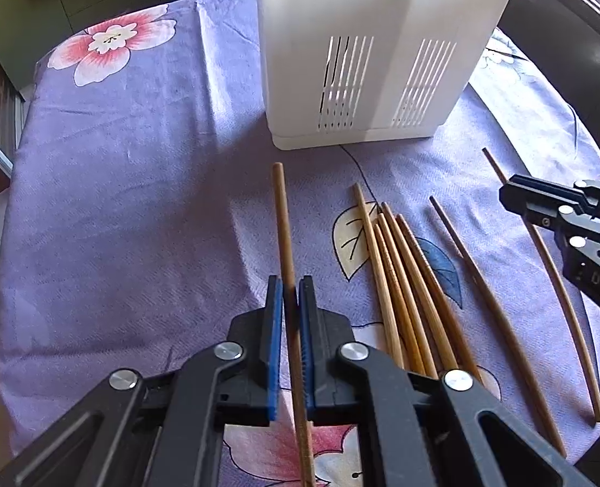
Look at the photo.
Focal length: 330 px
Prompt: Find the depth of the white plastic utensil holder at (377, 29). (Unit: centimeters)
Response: approx. 13.9 cm

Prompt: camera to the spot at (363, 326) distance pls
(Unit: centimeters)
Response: approx. 18.5 cm

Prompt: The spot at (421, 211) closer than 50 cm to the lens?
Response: yes

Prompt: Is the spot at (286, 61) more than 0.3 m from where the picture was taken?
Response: no

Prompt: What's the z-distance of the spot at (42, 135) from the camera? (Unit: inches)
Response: approx. 8.9 in

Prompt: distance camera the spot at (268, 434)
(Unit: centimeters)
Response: approx. 15.8 cm

